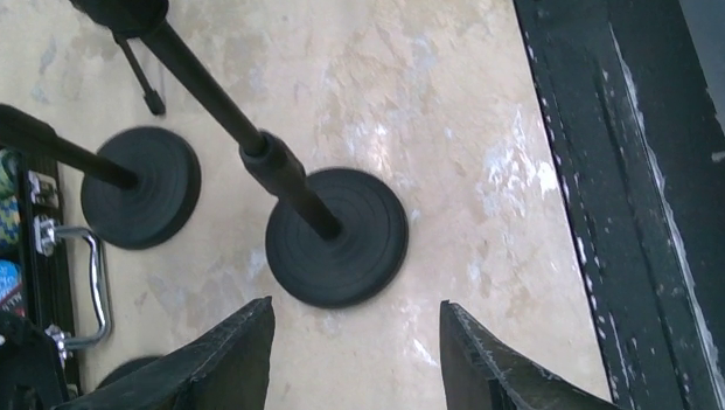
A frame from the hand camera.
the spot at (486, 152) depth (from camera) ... 38.3 cm
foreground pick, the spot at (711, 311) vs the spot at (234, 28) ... the spot at (711, 311)
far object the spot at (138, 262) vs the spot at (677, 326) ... the spot at (138, 262)
